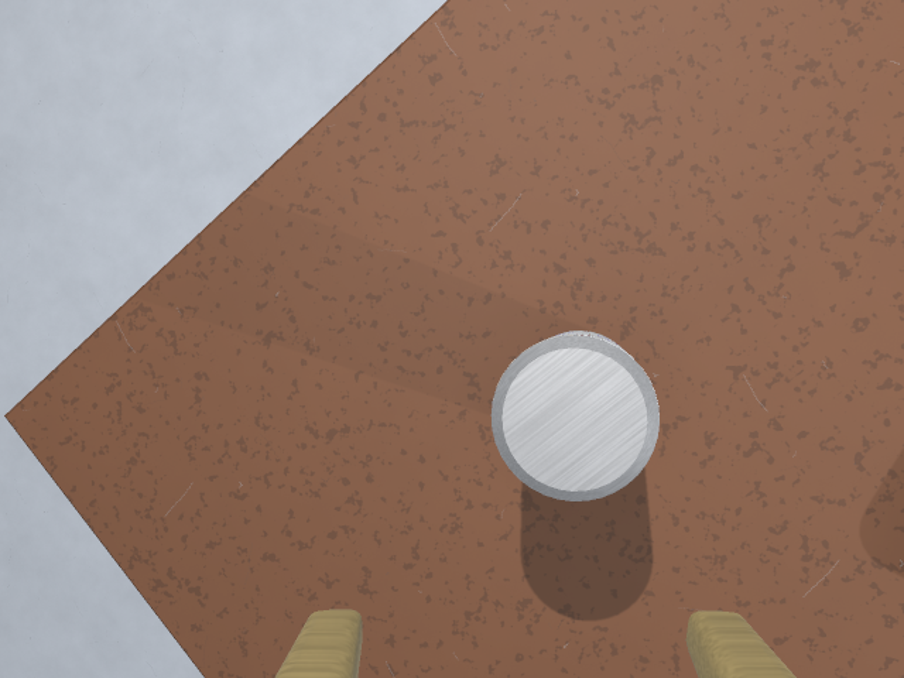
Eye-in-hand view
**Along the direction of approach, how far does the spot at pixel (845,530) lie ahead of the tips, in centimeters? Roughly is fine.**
roughly 23 centimeters

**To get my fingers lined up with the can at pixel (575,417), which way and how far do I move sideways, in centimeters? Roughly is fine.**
3 centimeters right

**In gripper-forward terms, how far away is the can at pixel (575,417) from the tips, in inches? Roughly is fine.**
roughly 6 inches

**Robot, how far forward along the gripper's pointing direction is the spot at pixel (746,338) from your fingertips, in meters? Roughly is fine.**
roughly 0.26 meters

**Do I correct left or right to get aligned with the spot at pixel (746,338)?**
right

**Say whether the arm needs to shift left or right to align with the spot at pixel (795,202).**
right

